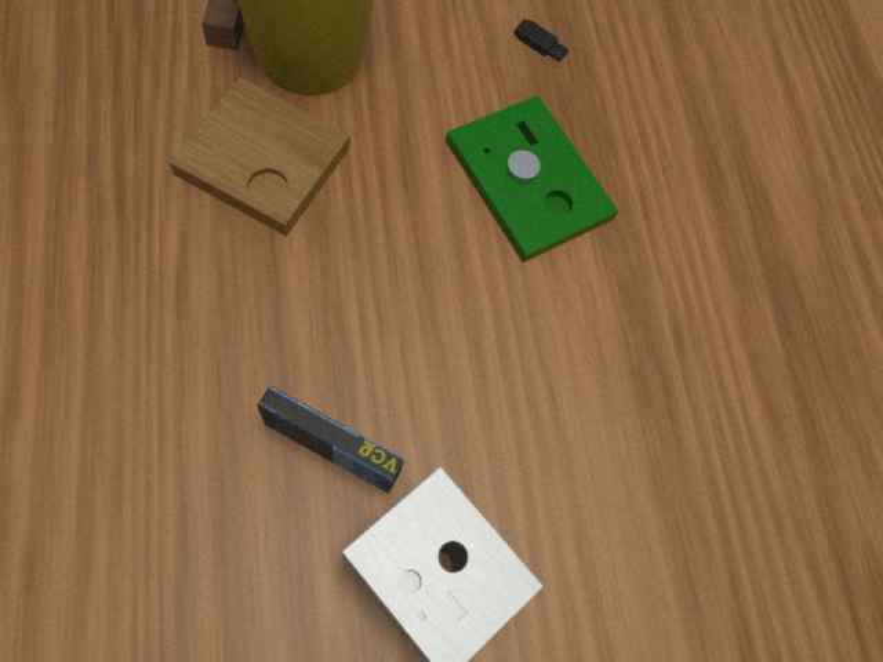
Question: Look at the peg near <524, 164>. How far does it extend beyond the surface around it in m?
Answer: 0.008 metres

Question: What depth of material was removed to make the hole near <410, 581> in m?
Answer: 0.009 metres

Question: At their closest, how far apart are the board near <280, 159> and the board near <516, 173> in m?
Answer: 0.069 metres

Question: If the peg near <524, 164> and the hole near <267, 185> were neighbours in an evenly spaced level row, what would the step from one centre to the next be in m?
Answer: 0.176 metres

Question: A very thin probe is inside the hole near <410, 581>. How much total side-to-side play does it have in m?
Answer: 0.011 metres

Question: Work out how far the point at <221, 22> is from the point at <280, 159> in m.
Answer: 0.116 metres

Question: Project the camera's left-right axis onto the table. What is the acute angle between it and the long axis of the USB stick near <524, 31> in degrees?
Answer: 36°

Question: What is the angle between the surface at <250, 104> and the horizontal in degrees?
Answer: 0°

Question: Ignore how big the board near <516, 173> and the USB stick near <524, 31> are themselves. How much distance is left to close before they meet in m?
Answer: 0.045 metres

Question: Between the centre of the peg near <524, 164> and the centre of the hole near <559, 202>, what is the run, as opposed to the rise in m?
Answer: 0.035 metres

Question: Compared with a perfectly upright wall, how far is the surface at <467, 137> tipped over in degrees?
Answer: 90°

